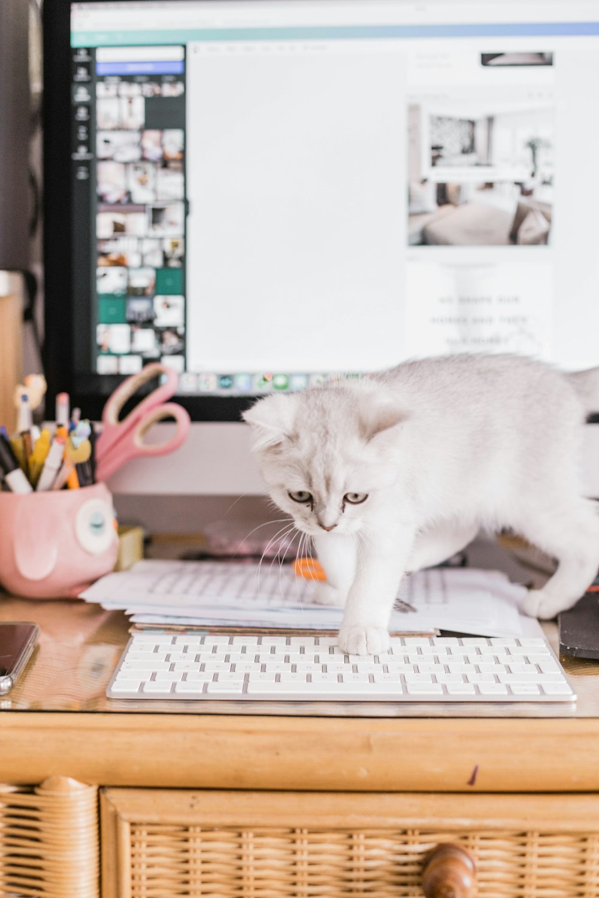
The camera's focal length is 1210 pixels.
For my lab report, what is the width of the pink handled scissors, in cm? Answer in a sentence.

Side to side, the width of the pink handled scissors is about 6.2 centimetres.

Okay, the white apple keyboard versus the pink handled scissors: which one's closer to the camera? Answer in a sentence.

Between the white apple keyboard and the pink handled scissors, the one closer to the camera is the white apple keyboard.

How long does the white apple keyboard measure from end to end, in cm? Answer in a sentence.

Lengthwise, the white apple keyboard comes in at around 25.8 centimetres.

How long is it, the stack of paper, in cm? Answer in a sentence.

Lengthwise, the stack of paper comes in at around 29.6 centimetres.

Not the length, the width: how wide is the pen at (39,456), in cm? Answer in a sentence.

To fit around the pen at (39,456), the fingers should spread 1.1 centimetres.

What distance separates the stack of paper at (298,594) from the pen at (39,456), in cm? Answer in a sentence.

The vector from the stack of paper at (298,594) to the pen at (39,456) has a length of 20.7 centimetres.

